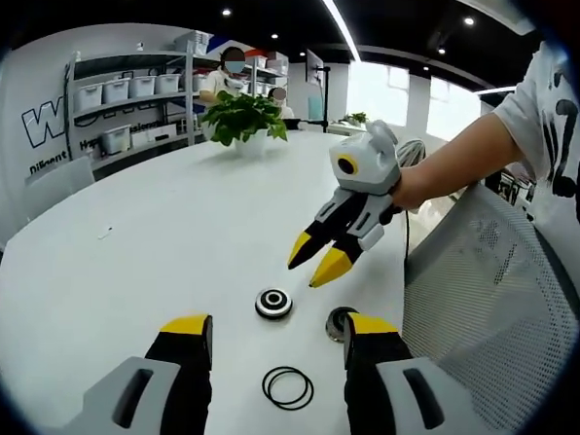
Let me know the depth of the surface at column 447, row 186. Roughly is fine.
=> Depth: 24 centimetres.
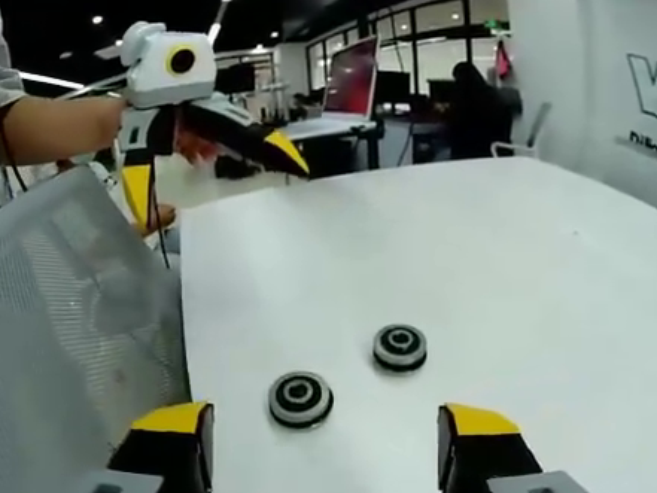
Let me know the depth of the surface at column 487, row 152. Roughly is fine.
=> Depth: 203 centimetres.
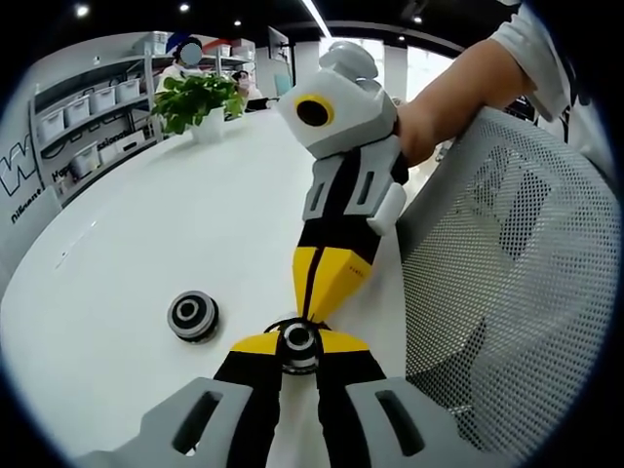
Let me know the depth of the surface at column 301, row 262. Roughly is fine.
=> Depth: 13 centimetres.
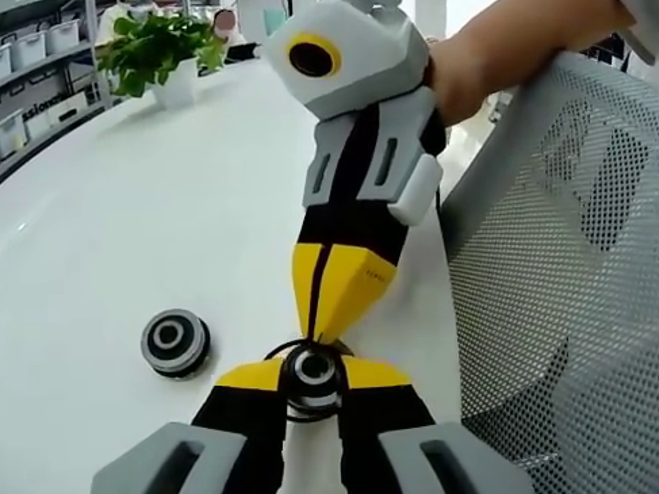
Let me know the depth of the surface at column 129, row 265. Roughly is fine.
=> Depth: 21 centimetres.
